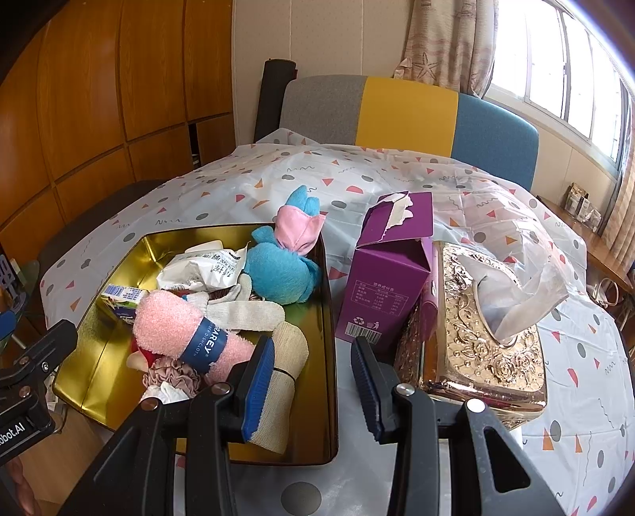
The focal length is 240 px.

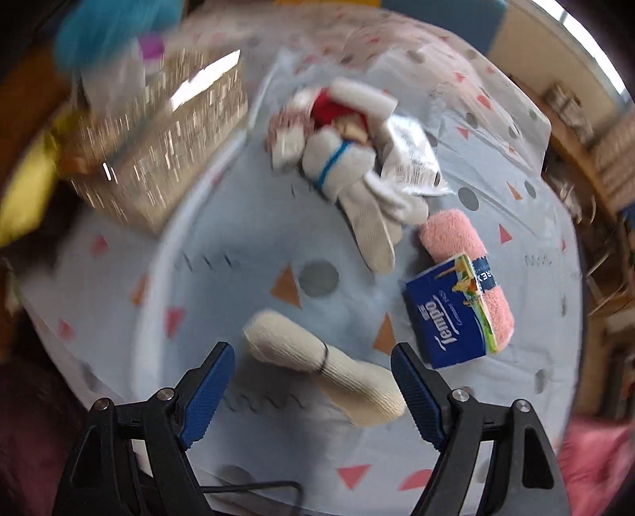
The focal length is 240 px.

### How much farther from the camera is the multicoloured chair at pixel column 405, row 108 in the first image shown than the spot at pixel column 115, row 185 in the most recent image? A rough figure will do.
62 centimeters

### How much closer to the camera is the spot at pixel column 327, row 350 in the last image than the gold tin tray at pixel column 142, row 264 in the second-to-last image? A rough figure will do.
18 centimeters

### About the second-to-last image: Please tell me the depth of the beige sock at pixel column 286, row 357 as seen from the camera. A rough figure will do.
approximately 19 centimeters

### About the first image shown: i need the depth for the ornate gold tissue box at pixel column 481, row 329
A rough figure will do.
approximately 14 centimeters

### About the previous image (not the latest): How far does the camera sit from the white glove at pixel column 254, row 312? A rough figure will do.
approximately 22 centimeters

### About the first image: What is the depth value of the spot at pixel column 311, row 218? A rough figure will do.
approximately 29 centimeters

